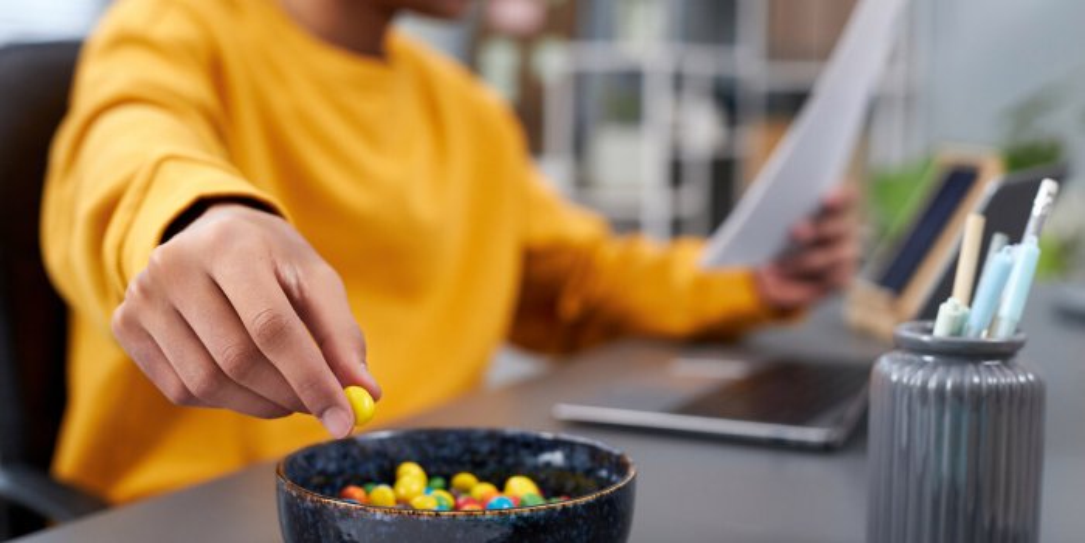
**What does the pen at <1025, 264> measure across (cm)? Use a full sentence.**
A grasp on the pen at <1025, 264> requires a jaw opening of about 0.9cm.

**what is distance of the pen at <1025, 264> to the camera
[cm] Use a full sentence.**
From the look of it, the pen at <1025, 264> is 72.7cm from the camera.

